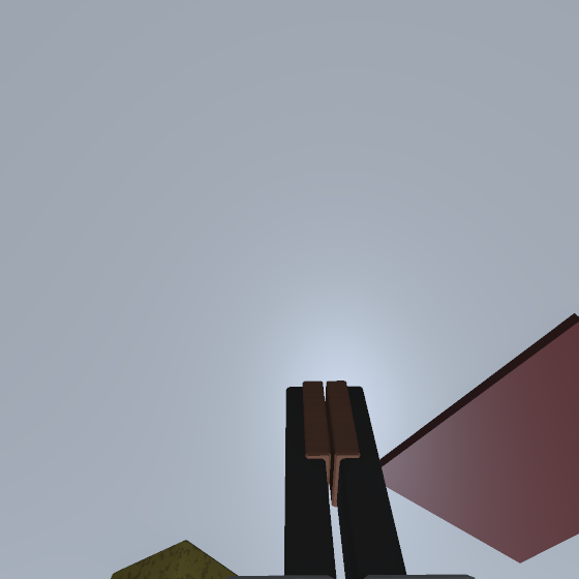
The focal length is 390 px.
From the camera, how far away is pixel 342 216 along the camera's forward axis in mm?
117

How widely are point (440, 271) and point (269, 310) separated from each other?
5.8 cm

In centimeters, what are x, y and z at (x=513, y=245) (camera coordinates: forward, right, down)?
(12.0, 6.9, -1.4)

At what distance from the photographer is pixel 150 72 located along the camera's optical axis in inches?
3.98

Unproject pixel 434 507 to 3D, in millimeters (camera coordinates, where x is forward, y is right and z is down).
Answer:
(174, 65, 97)

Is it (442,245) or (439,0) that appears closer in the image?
(439,0)

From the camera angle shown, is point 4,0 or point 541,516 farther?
point 541,516

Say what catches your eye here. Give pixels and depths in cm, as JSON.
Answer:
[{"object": "tile", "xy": [504, 453], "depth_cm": 15.7}]

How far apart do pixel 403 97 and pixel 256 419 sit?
12.5 centimetres

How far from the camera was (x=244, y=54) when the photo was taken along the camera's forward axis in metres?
0.099

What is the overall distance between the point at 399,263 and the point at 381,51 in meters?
0.059

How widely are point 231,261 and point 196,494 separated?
0.121 metres

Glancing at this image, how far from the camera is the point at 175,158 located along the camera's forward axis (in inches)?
4.37

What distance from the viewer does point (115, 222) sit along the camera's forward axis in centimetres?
12.1

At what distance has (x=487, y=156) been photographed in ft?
0.355

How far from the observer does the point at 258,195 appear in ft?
0.378

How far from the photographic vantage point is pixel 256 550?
0.201 m

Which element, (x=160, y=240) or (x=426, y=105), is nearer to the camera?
(x=426, y=105)
